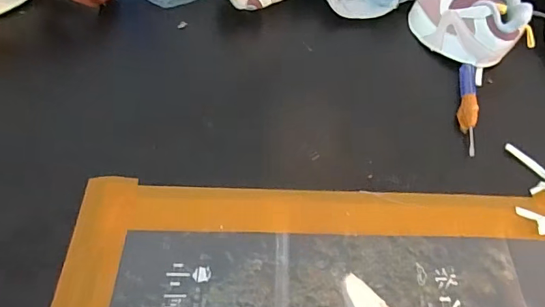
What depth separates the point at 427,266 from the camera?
1.191 ft

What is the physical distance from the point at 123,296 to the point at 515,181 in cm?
35.5

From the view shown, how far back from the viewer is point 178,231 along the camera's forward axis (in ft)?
1.255

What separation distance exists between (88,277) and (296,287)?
0.159 m

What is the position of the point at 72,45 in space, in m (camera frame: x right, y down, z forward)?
(-0.250, -0.137, 0.579)

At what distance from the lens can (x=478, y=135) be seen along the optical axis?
1.438 ft

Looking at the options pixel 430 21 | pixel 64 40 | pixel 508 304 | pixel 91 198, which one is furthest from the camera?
pixel 64 40

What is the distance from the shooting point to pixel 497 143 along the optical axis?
437 mm

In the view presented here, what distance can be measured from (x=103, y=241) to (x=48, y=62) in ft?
0.990

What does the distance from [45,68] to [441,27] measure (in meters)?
0.482

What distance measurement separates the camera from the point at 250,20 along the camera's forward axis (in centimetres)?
56.6

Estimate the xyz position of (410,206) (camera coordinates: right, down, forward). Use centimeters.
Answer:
(12.1, 4.6, 38.9)

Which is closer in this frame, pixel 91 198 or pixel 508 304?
pixel 508 304

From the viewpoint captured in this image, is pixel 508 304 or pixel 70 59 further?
pixel 70 59

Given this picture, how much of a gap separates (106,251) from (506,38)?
1.470 ft

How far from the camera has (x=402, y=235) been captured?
1.242 ft

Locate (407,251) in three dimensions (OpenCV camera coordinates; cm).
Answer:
(11.1, 8.0, 37.0)

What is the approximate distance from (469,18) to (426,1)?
0.069 meters

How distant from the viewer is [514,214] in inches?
15.21

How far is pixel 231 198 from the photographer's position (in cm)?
39.8

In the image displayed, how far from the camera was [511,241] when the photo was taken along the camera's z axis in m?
0.378

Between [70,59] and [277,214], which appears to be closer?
[277,214]

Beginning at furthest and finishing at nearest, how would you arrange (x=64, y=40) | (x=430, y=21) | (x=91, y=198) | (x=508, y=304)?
1. (x=64, y=40)
2. (x=430, y=21)
3. (x=91, y=198)
4. (x=508, y=304)
